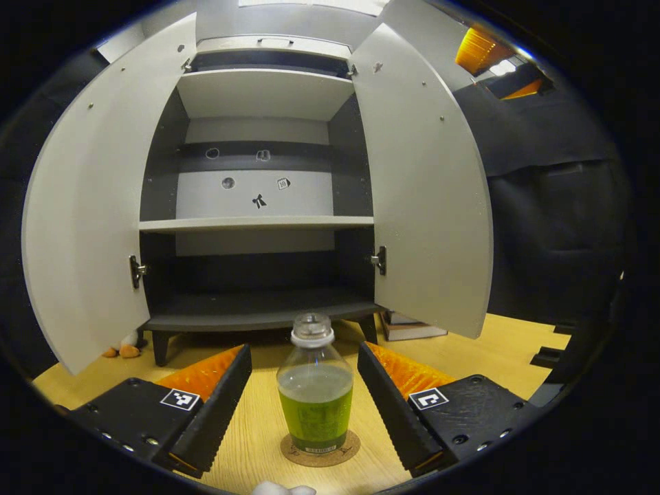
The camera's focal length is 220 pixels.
the bottle located at (315, 402) depth	10.9cm
the spot at pixel (292, 288) depth	61.2cm
the spot at pixel (464, 324) depth	24.3cm
the spot at pixel (446, 227) depth	27.8cm
the spot at pixel (133, 259) depth	24.4cm
the spot at pixel (242, 199) depth	59.0cm
more distant of the spot at pixel (452, 336) / the spot at pixel (255, 193)	the spot at pixel (255, 193)
d(the spot at pixel (255, 193), the bottle located at (315, 402))	61.5cm
